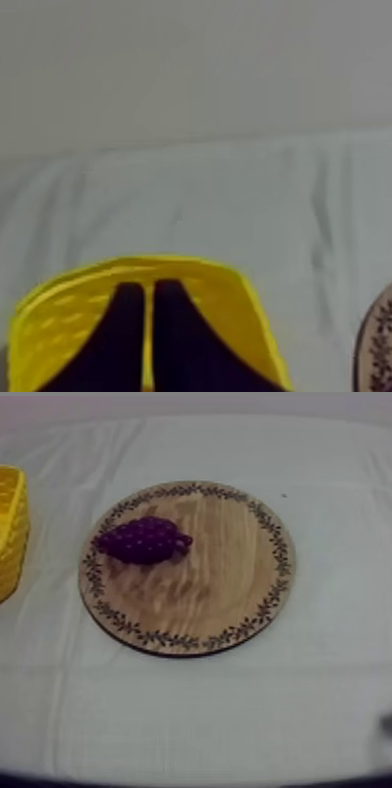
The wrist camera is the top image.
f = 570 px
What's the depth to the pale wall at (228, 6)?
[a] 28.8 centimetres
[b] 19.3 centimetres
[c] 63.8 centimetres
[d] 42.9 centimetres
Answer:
c
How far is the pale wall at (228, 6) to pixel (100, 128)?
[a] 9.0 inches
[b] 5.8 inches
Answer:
a
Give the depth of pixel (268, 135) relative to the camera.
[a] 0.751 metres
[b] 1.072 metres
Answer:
a
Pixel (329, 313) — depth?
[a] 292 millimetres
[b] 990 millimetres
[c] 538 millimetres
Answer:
c
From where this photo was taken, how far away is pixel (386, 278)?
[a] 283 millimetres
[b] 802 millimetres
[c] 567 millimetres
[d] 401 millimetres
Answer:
c
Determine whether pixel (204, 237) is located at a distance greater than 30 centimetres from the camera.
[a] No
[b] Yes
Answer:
b
